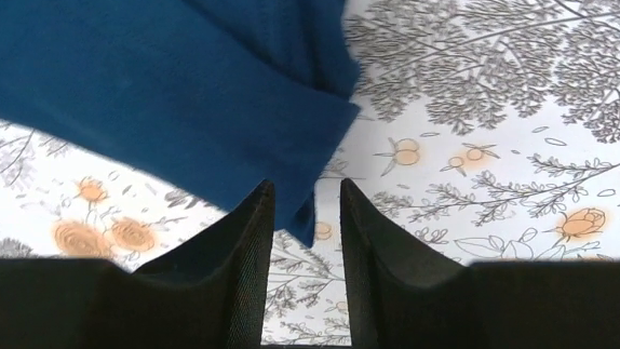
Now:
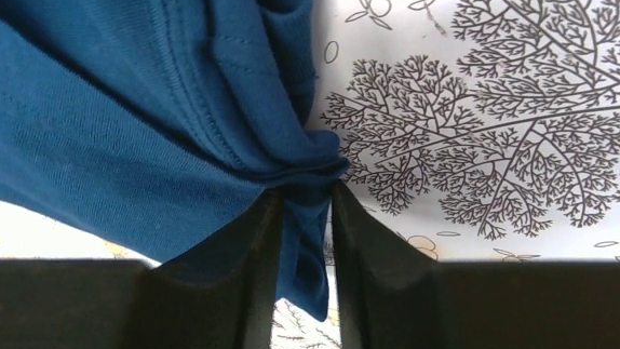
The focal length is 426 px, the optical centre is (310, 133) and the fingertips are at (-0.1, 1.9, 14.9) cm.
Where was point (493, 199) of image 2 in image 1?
[466, 100]
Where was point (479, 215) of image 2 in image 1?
[454, 115]
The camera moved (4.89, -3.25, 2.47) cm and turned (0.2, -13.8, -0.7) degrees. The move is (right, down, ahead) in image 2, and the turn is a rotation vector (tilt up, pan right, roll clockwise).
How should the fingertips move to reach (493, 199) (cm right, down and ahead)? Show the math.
Same point in image 1: (466, 100)
Lens distortion: small
With the camera's turn undone = (466, 100) rotated by (-0.2, 13.8, 0.7) degrees = (597, 100)
Parallax in x = 597 - 493 = 104 px
Pixels from centre = 597 - 310 = 287 px
Depth = (focal length * move right - pixels from centre * move ahead) / parallax = (426 * 4.89 - 287 * 2.47) / 104 = (2083.14 - 708.89) / 104 = 1374.25 / 104 = 13.2 cm
Right of the camera = (x - centre x) * depth / focal length = (493 - 310) * 13.2 / 426 = 5.7 cm
Down from the camera = (y - centre y) * depth / focal length = (199 - 133) * 13.2 / 426 = 2.0 cm
Offset = (right, down, depth) - fingertips = (5.7, 2.0, 13.2) - (-0.1, 1.9, 14.9) = (5.8, 0.1, -1.7) cm
Between the fingers? no
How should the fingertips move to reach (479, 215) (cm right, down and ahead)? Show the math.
Same point in image 1: (454, 115)
Lens distortion: small
With the camera's turn undone = (454, 115) rotated by (-0.2, 13.8, 0.7) degrees = (581, 117)
Parallax in x = 581 - 479 = 102 px
Pixels from centre = 581 - 310 = 271 px
Depth = (focal length * move right - pixels from centre * move ahead) / parallax = (426 * 4.89 - 271 * 2.47) / 102 = (2083.14 - 669.37) / 102 = 1413.77 / 102 = 13.9 cm
Right of the camera = (x - centre x) * depth / focal length = (479 - 310) * 13.9 / 426 = 5.5 cm
Down from the camera = (y - centre y) * depth / focal length = (215 - 133) * 13.9 / 426 = 2.7 cm
Offset = (right, down, depth) - fingertips = (5.5, 2.7, 13.9) - (-0.1, 1.9, 14.9) = (5.6, 0.8, -1.0) cm
Between the fingers? no
